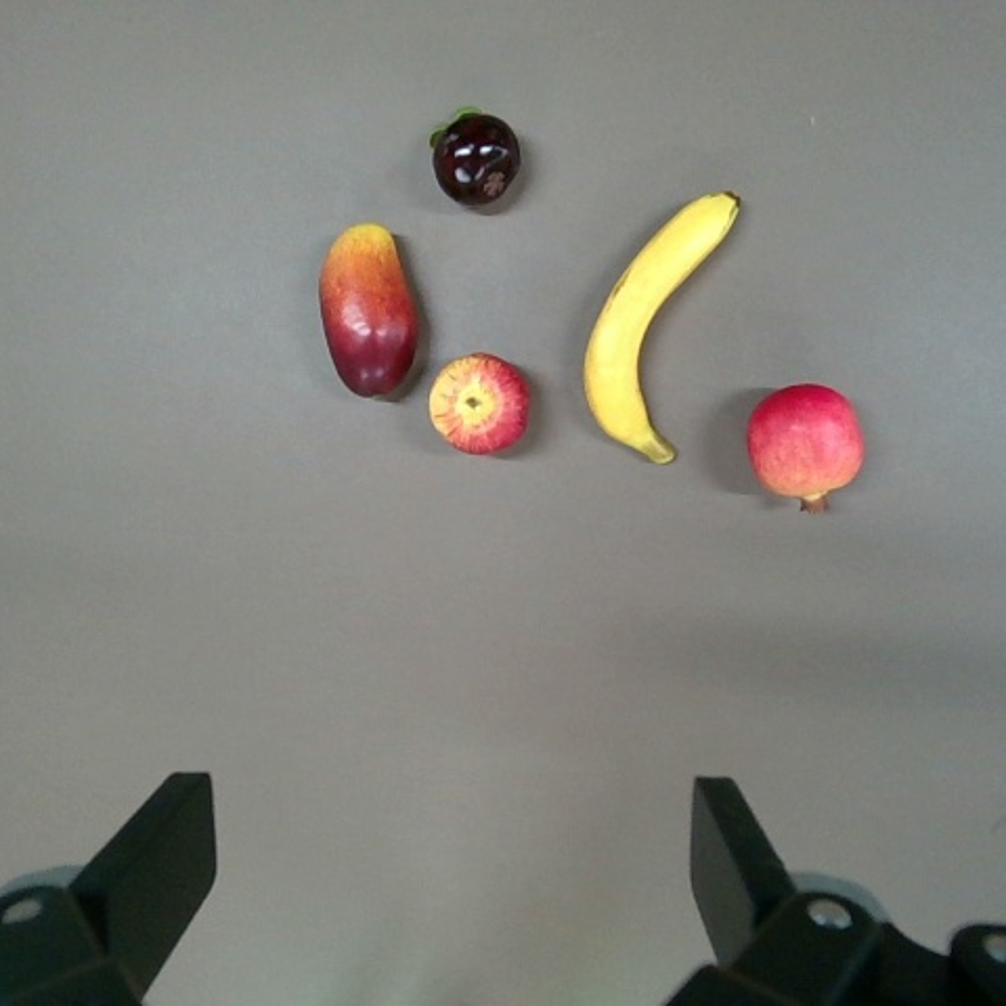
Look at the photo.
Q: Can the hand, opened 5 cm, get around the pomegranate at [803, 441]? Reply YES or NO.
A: NO
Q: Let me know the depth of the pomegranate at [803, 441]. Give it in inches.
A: 20.7 in
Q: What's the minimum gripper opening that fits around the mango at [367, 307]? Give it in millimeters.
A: 67 mm
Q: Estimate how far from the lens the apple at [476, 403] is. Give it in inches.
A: 22.0 in
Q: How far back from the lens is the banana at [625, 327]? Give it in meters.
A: 0.559 m
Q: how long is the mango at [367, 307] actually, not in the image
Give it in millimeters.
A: 117 mm
